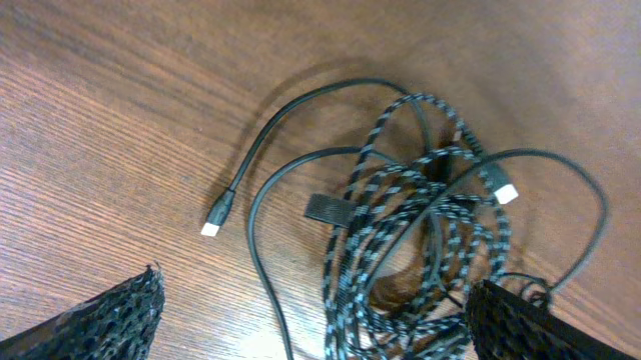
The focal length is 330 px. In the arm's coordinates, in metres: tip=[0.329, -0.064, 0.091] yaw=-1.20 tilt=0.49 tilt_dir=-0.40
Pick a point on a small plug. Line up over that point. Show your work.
Small plug: pixel (221, 208)
Where the gripper would land: (258, 220)
Offset right in the image ≈ -0.021 m
Offset up in the image ≈ 0.009 m
Image right, in the arm's axes = (cos(yaw), sin(yaw)) = (cos(-1.20), sin(-1.20)) = (0.362, -0.932)
Image up, in the arm's axes = (-sin(yaw), cos(yaw)) = (0.932, 0.362)
Move = offset right × image right + offset up × image up = -0.021 × (0.362, -0.932) + 0.009 × (0.932, 0.362) = (0.001, 0.023) m
New position = tip + move = (0.329, -0.064) + (0.001, 0.023) = (0.330, -0.041) m
Length of the move = √(0.001² + 0.023²) = 0.023 m
Lined up before moving (within 0.02 m)? 0.023 ≥ 0.02, so no
